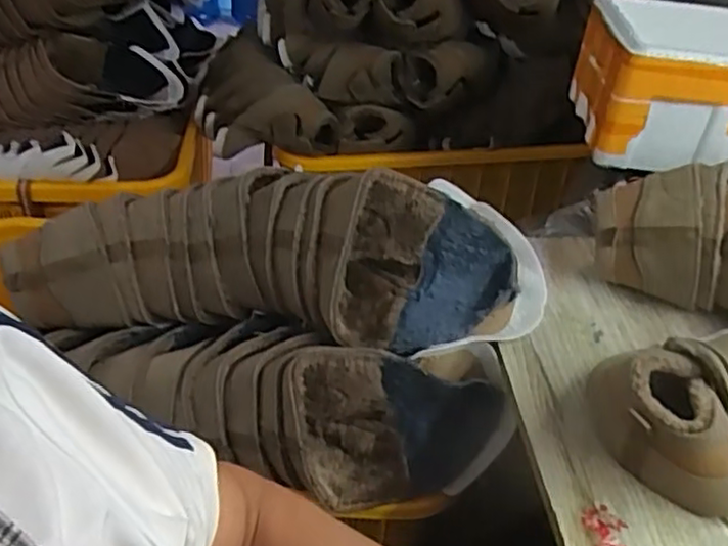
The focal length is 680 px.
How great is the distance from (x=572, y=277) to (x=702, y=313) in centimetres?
14.6

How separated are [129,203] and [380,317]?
328 millimetres

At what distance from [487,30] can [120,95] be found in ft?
2.467

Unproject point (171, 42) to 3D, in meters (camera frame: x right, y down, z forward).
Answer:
(-0.440, -0.526, 1.561)

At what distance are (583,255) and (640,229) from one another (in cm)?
13.9

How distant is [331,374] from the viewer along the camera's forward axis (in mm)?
699

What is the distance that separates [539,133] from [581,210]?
48.9 centimetres

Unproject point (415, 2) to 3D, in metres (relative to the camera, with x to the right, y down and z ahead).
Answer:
(0.091, -0.477, 1.207)

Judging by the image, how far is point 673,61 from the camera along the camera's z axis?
33.46 inches

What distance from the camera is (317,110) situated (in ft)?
4.345

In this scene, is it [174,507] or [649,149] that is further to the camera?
[649,149]

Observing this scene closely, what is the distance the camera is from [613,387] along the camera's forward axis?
0.596 m

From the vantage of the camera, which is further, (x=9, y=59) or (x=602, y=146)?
(x=9, y=59)

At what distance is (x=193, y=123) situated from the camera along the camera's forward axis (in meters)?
1.493

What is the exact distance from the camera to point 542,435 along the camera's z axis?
0.625 metres

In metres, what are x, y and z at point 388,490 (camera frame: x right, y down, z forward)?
(0.025, 0.226, 0.712)

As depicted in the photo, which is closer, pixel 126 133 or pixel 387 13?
pixel 387 13

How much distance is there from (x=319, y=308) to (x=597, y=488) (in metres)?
0.329

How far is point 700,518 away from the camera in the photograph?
565 millimetres

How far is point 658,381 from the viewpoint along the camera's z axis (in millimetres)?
566

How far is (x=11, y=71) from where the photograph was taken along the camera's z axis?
127.8 cm

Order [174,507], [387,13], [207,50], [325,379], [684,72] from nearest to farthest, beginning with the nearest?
[174,507] < [325,379] < [684,72] < [387,13] < [207,50]

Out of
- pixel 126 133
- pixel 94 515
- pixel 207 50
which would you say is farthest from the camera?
pixel 207 50
